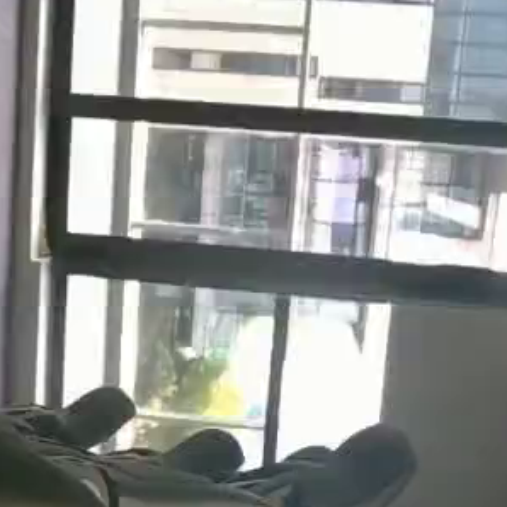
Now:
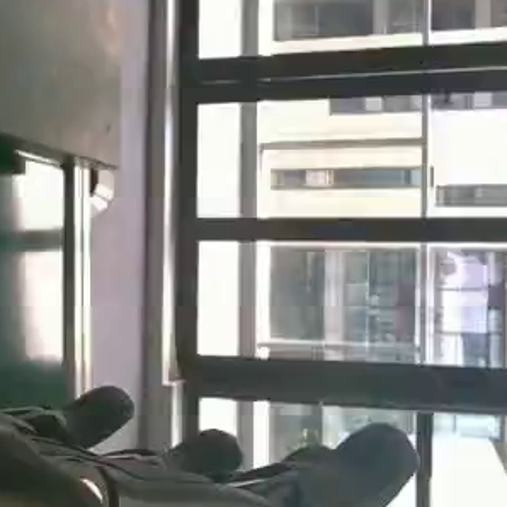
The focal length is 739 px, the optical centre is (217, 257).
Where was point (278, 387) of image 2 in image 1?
[149, 267]
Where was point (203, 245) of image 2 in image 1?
[76, 122]
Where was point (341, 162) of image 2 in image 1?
[225, 45]
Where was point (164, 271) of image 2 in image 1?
[35, 146]
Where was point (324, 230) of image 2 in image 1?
[202, 114]
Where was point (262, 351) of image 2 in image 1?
[135, 231]
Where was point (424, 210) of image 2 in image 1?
[301, 100]
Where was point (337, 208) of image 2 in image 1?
[218, 93]
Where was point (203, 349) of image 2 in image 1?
[73, 227]
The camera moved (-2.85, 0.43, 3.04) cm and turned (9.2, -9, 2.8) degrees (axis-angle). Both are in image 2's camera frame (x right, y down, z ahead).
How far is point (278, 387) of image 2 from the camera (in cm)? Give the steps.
Match in image 1: (149, 267)
Lens distortion: small
Without the rotation = (149, 267) rotated by (-9.2, 9, -2.8) degrees = (269, 388)
Parallax in x = 269 - 278 = -9 px, too small to triangulate
Estimated depth ~ 239.4 cm
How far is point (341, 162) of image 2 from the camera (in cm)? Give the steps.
Match in image 1: (225, 45)
Lens distortion: small
Without the rotation = (225, 45) rotated by (-9.2, 9, -2.8) degrees = (333, 164)
Parallax in x = 333 - 341 = -8 px, too small to triangulate
Estimated depth ~ 242.5 cm
